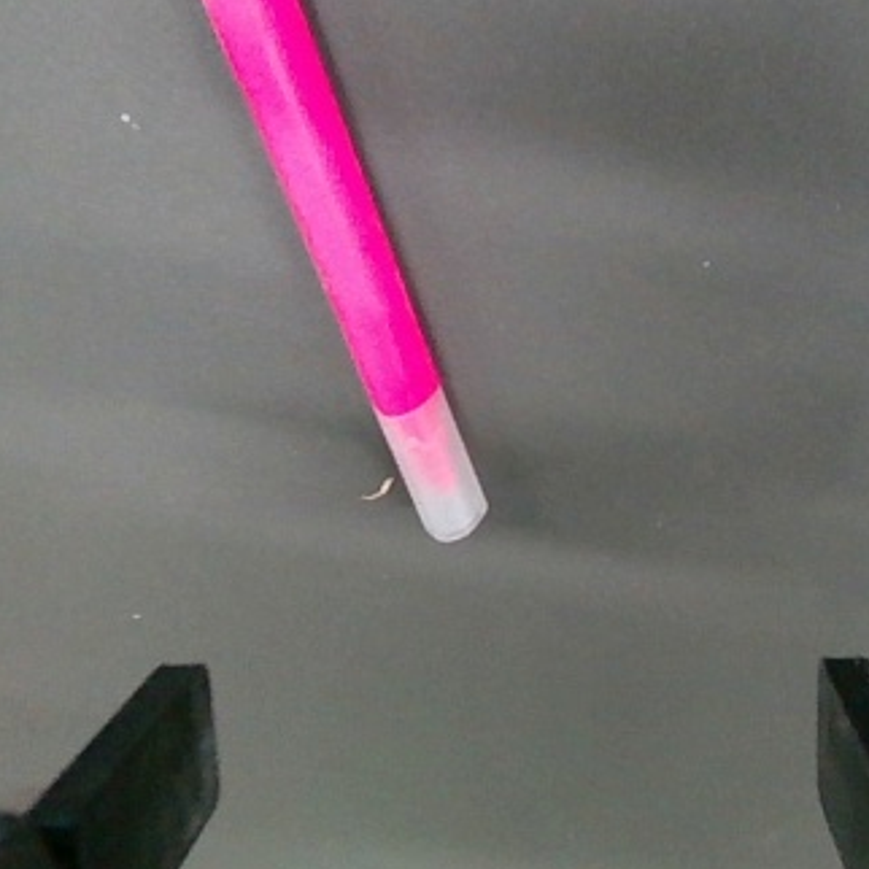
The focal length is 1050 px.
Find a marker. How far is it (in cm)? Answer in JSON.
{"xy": [327, 233], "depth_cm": 19.9}
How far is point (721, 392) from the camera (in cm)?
23.2
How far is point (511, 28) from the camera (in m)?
0.193
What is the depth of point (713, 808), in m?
0.303
